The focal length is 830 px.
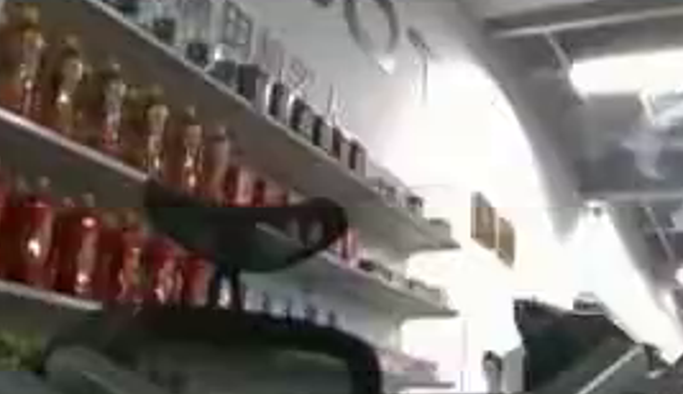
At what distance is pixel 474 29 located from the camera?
2.026 metres

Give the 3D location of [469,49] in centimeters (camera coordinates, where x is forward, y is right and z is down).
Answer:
(196.1, 29.6, -34.9)

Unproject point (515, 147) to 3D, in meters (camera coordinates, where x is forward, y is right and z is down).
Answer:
(2.190, 0.441, -0.135)

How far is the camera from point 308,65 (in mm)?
1253

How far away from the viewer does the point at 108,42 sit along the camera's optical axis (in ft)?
1.889

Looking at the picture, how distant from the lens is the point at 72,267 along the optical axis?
54.0cm

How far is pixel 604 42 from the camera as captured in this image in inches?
96.29

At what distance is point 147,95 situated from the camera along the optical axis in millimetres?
615

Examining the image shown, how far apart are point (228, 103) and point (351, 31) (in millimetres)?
751

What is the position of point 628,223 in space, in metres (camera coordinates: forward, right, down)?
(2.935, 0.959, 0.080)

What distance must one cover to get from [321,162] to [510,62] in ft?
5.019

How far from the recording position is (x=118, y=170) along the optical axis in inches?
21.75

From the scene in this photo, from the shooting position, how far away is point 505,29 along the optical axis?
2137 millimetres

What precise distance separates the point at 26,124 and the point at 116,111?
0.093 metres

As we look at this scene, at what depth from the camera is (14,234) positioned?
0.511m
